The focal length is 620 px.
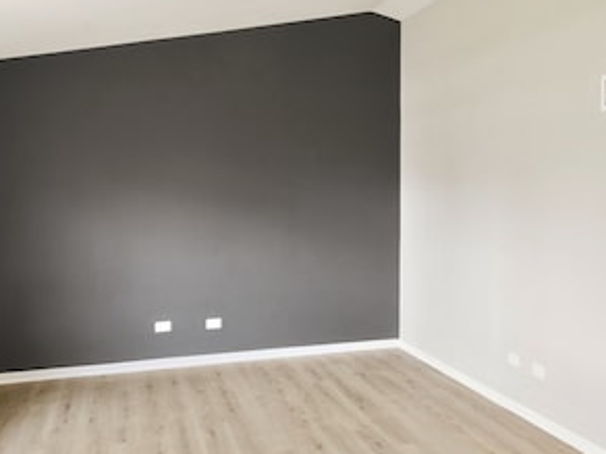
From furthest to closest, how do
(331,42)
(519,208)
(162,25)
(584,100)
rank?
(331,42) → (162,25) → (519,208) → (584,100)

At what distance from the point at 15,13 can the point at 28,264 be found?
7.12 feet

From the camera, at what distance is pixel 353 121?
5.92 m

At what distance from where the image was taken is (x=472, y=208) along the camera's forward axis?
4.69 metres

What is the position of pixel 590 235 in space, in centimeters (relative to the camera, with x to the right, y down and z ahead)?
(161, 4, 337)

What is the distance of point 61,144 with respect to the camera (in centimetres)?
530

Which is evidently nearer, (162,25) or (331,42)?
(162,25)

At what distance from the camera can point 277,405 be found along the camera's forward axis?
4.48 metres

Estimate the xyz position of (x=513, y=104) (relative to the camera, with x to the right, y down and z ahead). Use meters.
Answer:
(1.44, -0.83, 4.11)

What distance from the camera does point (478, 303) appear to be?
4.62 m

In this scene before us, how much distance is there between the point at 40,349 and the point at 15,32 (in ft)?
8.25

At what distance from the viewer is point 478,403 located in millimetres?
4379

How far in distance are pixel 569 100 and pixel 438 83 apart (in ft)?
5.88

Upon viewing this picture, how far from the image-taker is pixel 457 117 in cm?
489

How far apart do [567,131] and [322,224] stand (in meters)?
2.73

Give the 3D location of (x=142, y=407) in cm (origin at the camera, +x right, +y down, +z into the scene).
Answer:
(-111, 127, 454)

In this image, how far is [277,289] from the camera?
5771mm

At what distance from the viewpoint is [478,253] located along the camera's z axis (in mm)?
4617

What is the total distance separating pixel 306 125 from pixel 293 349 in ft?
6.82

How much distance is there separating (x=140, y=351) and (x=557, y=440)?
136 inches

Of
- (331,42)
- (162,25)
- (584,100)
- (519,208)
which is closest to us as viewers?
(584,100)

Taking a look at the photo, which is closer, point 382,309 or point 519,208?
point 519,208

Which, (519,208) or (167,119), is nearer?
(519,208)
